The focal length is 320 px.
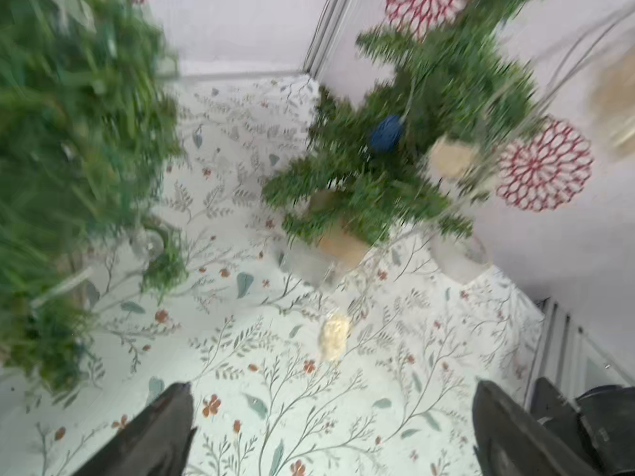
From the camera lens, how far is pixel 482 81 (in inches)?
10.42

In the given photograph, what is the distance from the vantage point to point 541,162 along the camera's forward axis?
0.564 metres

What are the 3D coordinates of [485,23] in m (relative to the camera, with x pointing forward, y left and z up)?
(0.248, -0.141, 0.168)

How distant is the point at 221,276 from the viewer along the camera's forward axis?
379 millimetres

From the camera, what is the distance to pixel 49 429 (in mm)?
260

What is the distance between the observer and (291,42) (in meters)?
0.666

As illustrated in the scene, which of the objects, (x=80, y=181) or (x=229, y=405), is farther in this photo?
(x=229, y=405)

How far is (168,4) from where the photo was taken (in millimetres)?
476

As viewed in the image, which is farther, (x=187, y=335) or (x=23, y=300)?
(x=187, y=335)

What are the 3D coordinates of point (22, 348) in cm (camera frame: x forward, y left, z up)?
(14.2, 11.9, -4.2)

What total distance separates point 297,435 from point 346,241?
0.182 metres

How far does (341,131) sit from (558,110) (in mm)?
461

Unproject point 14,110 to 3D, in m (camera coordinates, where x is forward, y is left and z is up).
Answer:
(0.107, 0.096, 0.039)

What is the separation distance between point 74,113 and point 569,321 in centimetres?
79.3

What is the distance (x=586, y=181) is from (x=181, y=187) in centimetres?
65.8

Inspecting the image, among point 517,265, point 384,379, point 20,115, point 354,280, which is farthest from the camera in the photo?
point 517,265

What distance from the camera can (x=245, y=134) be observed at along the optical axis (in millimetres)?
534

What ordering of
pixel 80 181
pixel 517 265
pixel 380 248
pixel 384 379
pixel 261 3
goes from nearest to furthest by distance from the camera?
pixel 80 181, pixel 384 379, pixel 380 248, pixel 261 3, pixel 517 265

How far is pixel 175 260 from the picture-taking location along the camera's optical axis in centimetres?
19.6

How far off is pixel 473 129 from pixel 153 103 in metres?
0.241

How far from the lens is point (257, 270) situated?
1.316 feet

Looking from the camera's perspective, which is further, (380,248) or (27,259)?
(380,248)

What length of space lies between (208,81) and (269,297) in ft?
1.323
